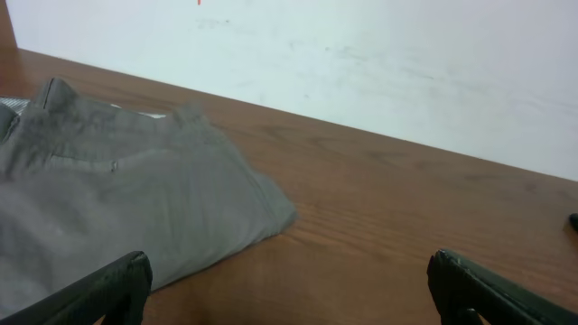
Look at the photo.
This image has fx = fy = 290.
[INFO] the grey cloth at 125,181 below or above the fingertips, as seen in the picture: above
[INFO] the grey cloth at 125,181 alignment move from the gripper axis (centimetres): left 17.0, down 7.7
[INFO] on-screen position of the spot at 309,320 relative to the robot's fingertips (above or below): below
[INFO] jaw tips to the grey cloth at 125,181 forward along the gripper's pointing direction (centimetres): 18.9
